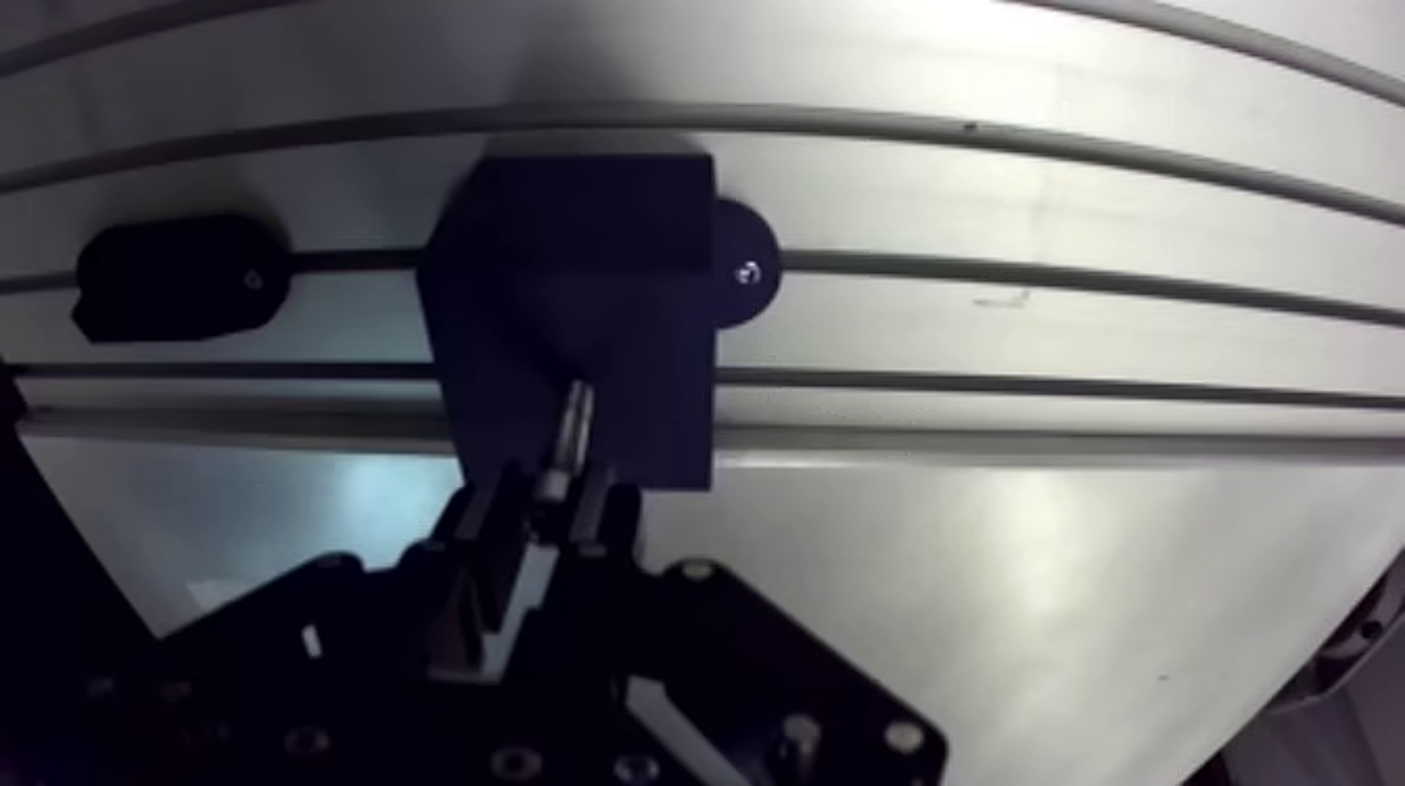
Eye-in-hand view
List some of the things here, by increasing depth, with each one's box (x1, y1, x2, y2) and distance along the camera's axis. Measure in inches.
dark blue block: [418, 157, 717, 489], 7.4 in
black plastic part: [73, 215, 293, 343], 9.8 in
black plastic part: [713, 199, 784, 328], 9.9 in

